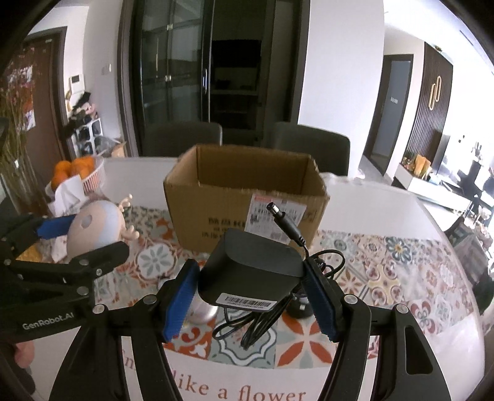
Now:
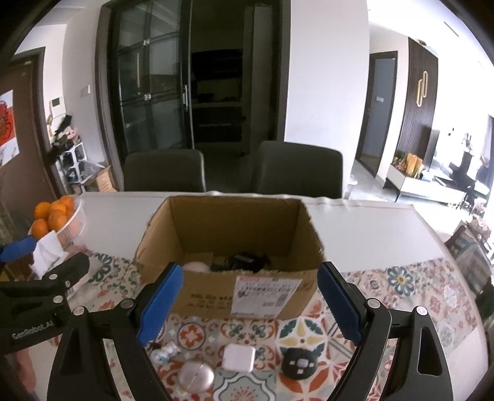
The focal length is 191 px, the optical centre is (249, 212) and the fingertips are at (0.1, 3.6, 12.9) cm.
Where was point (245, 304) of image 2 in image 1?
[256, 232]
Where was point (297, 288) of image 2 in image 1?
[302, 217]
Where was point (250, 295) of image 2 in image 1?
[261, 222]
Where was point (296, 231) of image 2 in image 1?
[304, 180]
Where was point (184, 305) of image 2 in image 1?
[199, 236]
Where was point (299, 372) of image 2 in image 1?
[301, 307]
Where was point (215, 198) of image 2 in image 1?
[236, 149]
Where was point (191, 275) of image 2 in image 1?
[211, 191]
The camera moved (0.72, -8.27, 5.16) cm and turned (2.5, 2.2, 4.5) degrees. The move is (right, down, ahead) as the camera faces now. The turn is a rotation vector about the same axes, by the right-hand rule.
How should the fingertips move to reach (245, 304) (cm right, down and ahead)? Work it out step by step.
Same point in image 1: (256, 232)
Lens distortion: too large to triangulate
Depth ≈ 24.0 cm
Right of the camera ≈ -0.6 cm
Down from the camera ≈ 12.7 cm
Offset = (right, down, depth) − fingertips = (-0.6, 12.7, 24.0) − (0.1, 3.6, 12.9) = (-0.7, 9.1, 11.1) cm
If I closed now, would that point be between the fingertips? no
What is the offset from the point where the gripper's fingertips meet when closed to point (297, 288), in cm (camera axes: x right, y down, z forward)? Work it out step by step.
Same point in image 1: (302, 217)
Lens distortion: too large to triangulate
Depth ≈ 21.1 cm
Right of the camera ≈ 5.7 cm
Down from the camera ≈ 9.1 cm
Offset = (right, down, depth) − fingertips = (5.7, 9.1, 21.1) − (0.1, 3.6, 12.9) = (5.6, 5.5, 8.2) cm
If I closed now, would that point be between the fingertips? no
